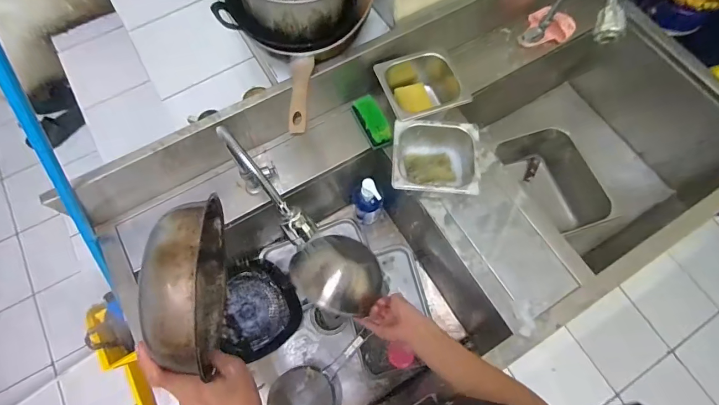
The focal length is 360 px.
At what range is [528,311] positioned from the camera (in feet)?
2.407

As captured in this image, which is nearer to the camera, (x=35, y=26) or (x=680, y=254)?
(x=35, y=26)

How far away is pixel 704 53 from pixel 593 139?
1.027 m

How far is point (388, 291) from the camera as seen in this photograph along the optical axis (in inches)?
39.67

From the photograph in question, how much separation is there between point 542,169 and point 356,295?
2.776 feet

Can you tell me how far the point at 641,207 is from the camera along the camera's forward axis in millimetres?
1141

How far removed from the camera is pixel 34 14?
1.326 metres

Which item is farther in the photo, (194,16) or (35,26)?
(35,26)

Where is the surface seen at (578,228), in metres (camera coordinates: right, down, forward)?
(0.671, 0.080, 1.107)

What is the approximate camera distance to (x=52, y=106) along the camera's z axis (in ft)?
4.950

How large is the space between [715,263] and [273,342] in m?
1.875

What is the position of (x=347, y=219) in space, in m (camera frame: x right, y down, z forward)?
(-0.037, 0.050, 1.074)

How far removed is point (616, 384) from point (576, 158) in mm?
1034

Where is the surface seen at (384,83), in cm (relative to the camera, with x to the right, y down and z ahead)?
(5.5, -26.5, 80.9)

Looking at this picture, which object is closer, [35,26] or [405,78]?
[405,78]

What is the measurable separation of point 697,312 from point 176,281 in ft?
6.772

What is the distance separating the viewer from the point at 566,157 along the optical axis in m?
1.095

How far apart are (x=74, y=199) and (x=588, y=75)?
1477 mm

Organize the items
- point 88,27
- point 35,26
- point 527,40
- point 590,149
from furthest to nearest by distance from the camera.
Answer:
point 88,27
point 35,26
point 590,149
point 527,40

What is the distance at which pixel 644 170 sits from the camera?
3.852ft

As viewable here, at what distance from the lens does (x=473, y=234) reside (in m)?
0.793

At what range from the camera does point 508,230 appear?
0.791m

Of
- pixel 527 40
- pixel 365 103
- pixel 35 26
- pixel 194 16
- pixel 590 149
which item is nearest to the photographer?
pixel 365 103
